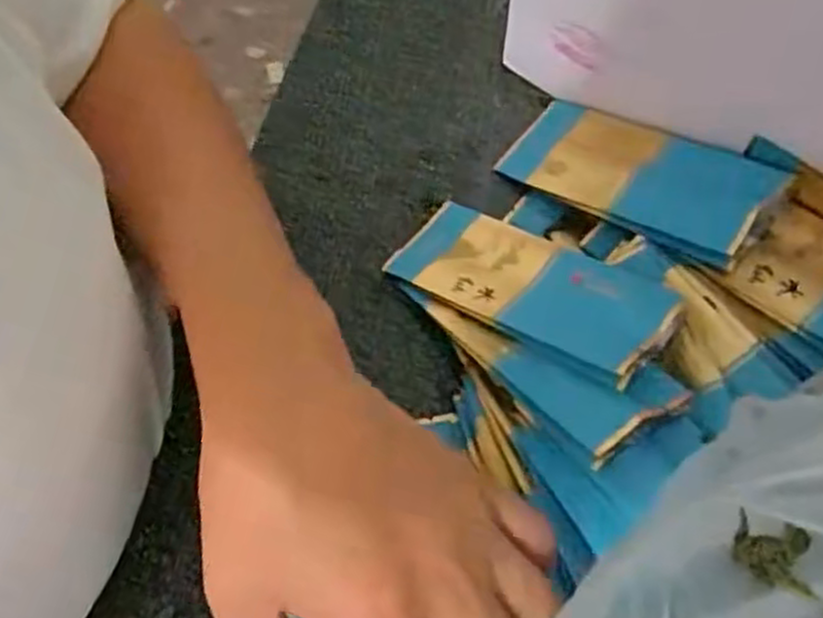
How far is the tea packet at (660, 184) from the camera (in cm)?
37.3
